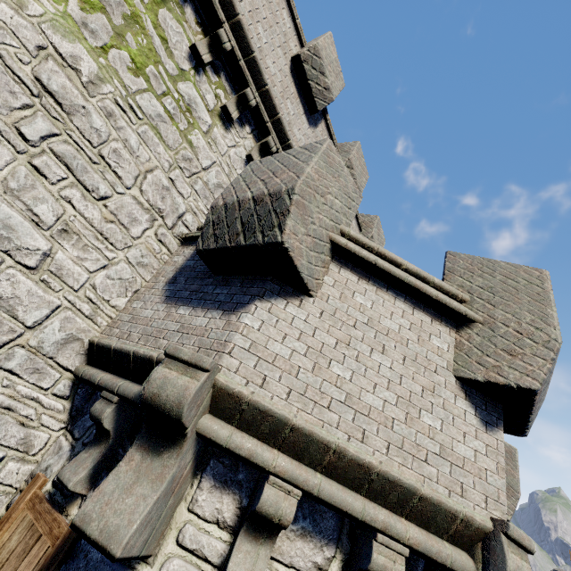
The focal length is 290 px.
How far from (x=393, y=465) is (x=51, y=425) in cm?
394

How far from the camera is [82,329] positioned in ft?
12.2

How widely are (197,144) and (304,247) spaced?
350cm

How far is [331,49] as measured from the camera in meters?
7.70

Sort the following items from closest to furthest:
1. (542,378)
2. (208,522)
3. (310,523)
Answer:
1. (208,522)
2. (310,523)
3. (542,378)

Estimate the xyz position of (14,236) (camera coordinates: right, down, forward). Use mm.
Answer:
(-3018, -542, 3182)

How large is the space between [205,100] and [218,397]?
5.34m

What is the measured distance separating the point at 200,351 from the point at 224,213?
1.68 metres

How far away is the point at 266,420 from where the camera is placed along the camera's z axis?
102 inches

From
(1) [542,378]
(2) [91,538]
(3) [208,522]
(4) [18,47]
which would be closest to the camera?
(2) [91,538]

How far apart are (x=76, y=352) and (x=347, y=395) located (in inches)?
135

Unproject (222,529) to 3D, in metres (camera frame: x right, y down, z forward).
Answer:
(-0.55, 2.12, 2.47)

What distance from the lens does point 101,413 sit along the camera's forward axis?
2930 millimetres

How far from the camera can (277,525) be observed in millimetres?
2357

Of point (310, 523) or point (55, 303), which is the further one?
point (55, 303)

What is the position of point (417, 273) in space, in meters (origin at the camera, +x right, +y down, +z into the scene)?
(1.82, -0.17, 3.92)

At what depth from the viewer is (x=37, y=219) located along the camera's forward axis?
3348 mm

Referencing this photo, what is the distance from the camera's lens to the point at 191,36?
16.7ft

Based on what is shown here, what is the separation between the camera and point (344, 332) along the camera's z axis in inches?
127

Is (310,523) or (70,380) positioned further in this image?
(70,380)

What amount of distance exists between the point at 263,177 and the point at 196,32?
3844 mm

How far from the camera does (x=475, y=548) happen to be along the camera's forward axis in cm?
264

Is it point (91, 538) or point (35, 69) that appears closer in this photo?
point (91, 538)
